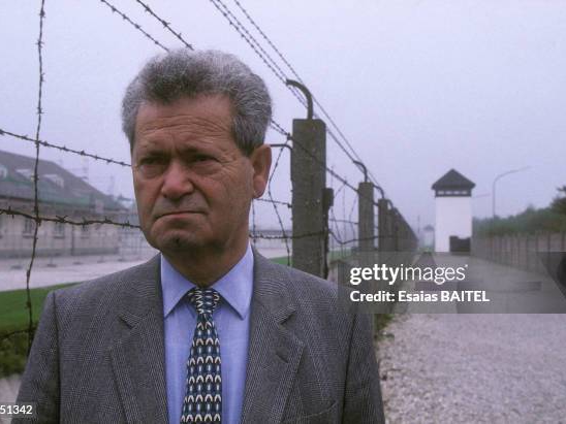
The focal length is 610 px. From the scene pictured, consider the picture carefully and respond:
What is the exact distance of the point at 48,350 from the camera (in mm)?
1460

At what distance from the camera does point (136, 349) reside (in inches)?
56.5

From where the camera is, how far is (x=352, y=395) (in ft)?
5.14

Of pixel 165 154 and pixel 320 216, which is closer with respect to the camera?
pixel 165 154

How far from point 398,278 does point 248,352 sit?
888cm

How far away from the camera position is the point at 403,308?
11.6 m

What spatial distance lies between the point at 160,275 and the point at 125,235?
7.66 ft

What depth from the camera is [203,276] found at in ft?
4.97

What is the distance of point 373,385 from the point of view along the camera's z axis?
162 cm

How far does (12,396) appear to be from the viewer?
11.0 feet

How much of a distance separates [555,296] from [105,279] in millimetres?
14237

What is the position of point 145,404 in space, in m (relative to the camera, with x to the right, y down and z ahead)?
(-0.31, 0.43, 1.37)

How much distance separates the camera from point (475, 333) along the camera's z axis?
340 inches

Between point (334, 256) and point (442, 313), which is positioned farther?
point (442, 313)

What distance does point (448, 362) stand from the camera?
6.80 metres

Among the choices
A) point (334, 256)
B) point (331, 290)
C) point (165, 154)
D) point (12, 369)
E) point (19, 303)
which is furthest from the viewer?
point (19, 303)

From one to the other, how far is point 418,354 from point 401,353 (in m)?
0.20

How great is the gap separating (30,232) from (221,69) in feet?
83.6

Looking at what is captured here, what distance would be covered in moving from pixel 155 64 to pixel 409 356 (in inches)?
245

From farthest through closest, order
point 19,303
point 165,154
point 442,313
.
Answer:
point 442,313, point 19,303, point 165,154

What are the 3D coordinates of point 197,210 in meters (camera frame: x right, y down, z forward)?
(-0.20, 0.00, 1.43)

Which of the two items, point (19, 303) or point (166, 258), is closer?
point (166, 258)

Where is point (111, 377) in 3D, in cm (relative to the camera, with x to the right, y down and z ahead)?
(-39, 38, 141)
